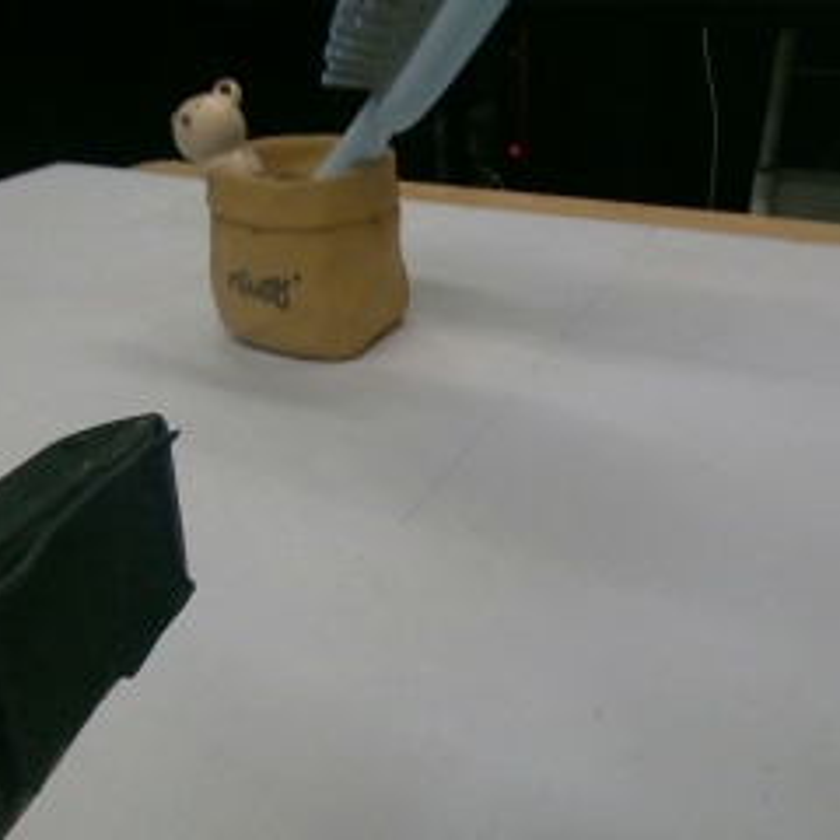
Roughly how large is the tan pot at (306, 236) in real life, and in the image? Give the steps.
Real size ≈ 7.7 cm
Edge pixels: (210, 252), (395, 244)
Size in pixels = √((395 - 210)² + (252 - 244)²) = 185 px
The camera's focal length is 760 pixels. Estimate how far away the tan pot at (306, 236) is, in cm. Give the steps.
Depth = focal length · real size / size in pixels = 760 · 7.7 / 185 = 31.6 cm
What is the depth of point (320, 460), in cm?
26.1
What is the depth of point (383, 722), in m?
0.17
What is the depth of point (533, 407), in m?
0.28
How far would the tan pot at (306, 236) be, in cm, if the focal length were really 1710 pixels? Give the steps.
Depth = focal length · real size / size in pixels = 1710 · 7.7 / 185 = 71.2 cm
